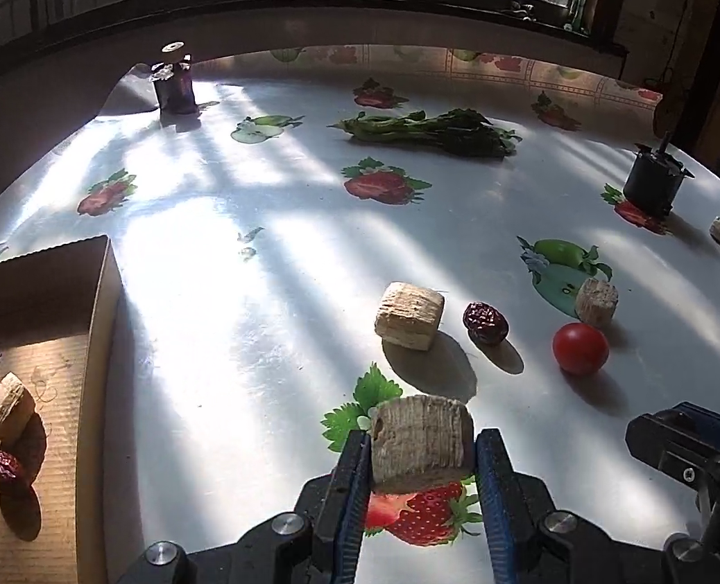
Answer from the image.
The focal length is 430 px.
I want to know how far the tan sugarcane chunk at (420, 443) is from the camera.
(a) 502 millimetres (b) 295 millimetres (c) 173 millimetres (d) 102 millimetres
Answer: d
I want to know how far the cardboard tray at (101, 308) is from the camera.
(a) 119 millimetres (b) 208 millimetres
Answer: b
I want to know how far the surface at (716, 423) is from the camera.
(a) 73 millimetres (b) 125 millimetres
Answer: b
